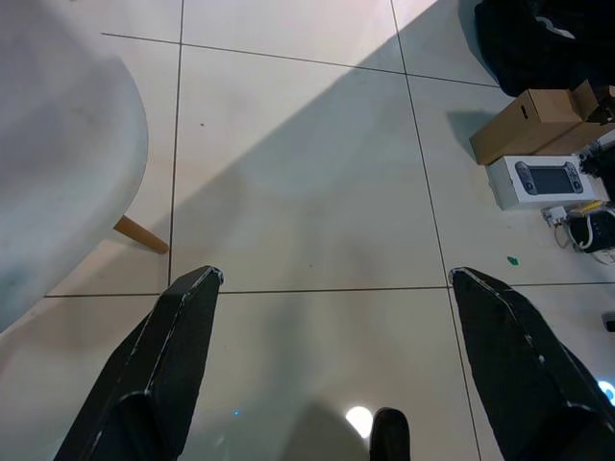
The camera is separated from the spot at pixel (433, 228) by 0.89 metres.
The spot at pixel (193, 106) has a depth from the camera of 0.85 metres.
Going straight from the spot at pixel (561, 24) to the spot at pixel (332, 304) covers 1.06 metres.
